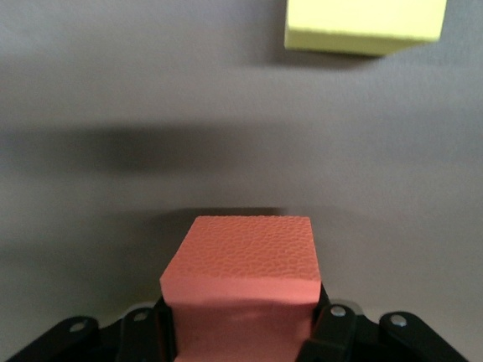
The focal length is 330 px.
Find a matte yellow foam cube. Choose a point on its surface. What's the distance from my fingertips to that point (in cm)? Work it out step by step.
Where the fingertips would meet: at (248, 280), depth ≈ 16.4 cm
Matte yellow foam cube: at (353, 6), depth ≈ 12.2 cm
Ahead = object depth - fingertip depth = 12.2 - 16.4 = -4.2 cm
Right of the fingertips ≈ 4.2 cm
Down from the fingertips ≈ -11.9 cm
Distance = sqrt(ahead^2 + right^2 + down^2) = sqrt((-4.2)^2 + 4.2^2 + (-11.9)^2) = 13.3 cm
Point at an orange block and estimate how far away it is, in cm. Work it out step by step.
Pixel: (241, 280)
Edge pixels: (161, 289), (319, 289)
Apparent size = 319 - 161 = 158 px
Real size ≈ 5.8 cm
Depth = focal length * real size / apparent size = 330 * 5.8 / 158 = 12.1 cm
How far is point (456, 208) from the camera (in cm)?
19.9
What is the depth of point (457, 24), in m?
0.176
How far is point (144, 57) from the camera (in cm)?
18.2
